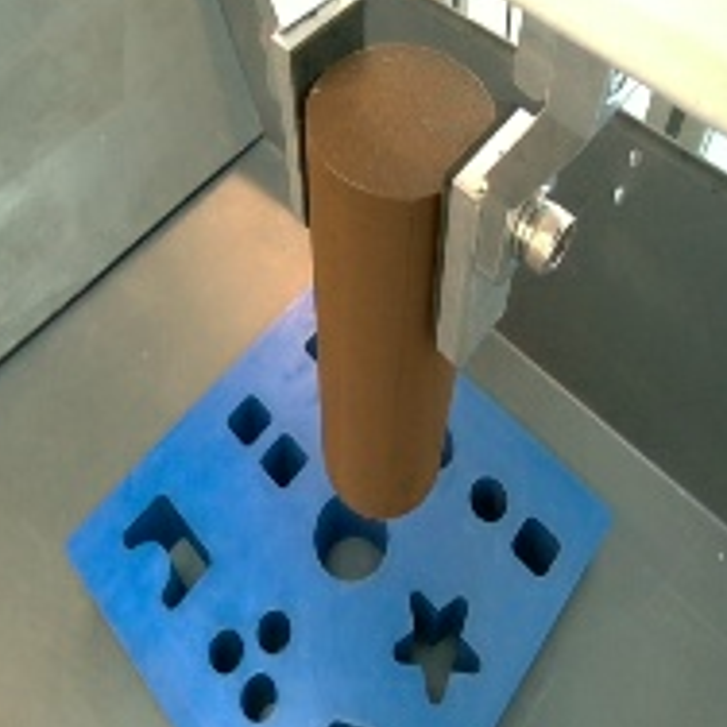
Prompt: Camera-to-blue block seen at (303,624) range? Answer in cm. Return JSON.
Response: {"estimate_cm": 32.8}

